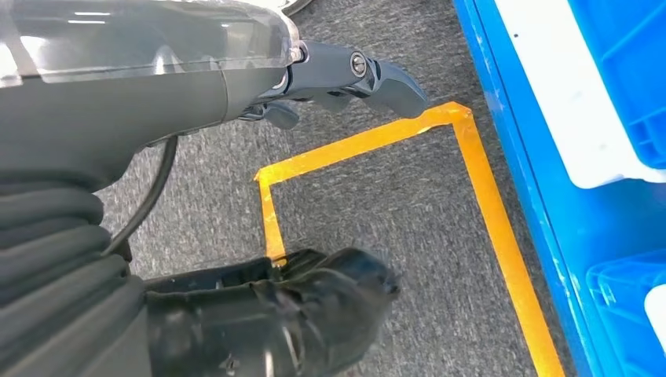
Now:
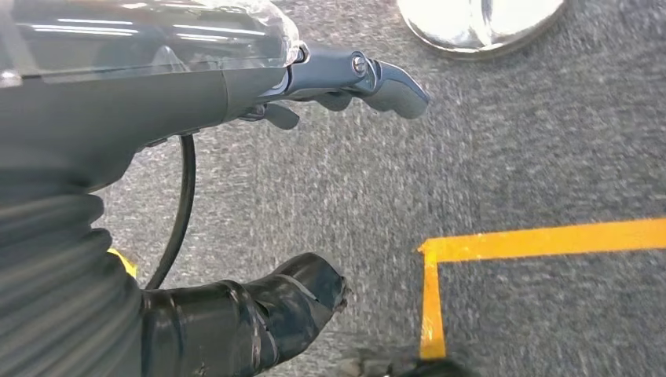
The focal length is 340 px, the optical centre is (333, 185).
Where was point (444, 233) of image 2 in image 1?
[271, 161]
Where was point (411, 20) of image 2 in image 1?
out of view
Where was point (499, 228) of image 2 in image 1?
[308, 148]
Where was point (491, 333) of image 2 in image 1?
[314, 227]
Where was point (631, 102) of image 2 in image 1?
[381, 39]
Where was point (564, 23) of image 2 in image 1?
out of view
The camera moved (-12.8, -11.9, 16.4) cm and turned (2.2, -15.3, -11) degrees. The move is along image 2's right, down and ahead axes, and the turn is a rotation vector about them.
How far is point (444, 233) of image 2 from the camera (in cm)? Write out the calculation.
In image 1: (271, 161)
Lens distortion: small
With the camera's turn undone = (271, 161) rotated by (-2.2, 15.3, 11) degrees = (366, 172)
Parallax in x = 366 − 444 = -78 px
Pixels from centre = 366 − 333 = 33 px
Depth = (focal length × move right − pixels from centre × move ahead) / parallax = (340 × (-12.8) − 33 × 16.4) / (-78) = (-4352 − 541.2) / (-78) = -4893.2 / (-78) = 62.7 cm
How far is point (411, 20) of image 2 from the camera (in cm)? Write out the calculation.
In image 1: out of view, so can't triangulate
Estimated depth ≈ 72.7 cm
